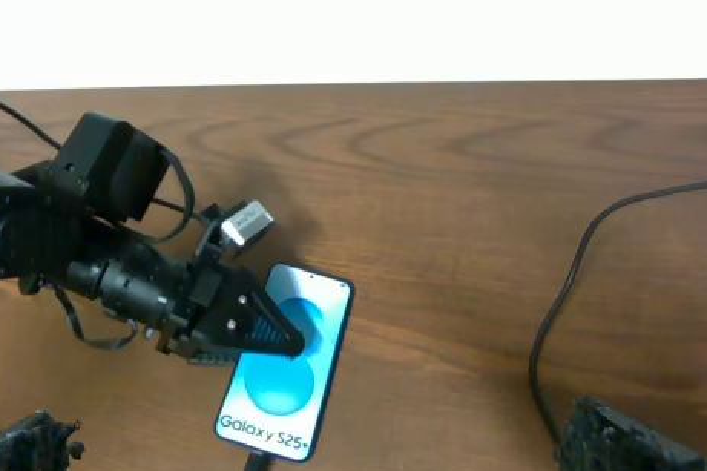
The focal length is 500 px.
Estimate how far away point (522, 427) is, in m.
0.35
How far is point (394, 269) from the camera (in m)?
0.45
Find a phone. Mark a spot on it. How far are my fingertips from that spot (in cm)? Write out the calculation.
Where the fingertips would meet: at (299, 456), depth ≈ 9.5 cm
Phone: at (269, 419), depth ≈ 39.2 cm
Forward = object depth - fingertip depth = 39.2 - 9.5 = 29.7 cm
Right of the fingertips ≈ -2.5 cm
Down from the fingertips ≈ 8.0 cm
Distance = √(forward² + right² + down²) = √(29.7² + (-2.5)² + 8.0²) = 30.9 cm
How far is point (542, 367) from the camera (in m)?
0.37
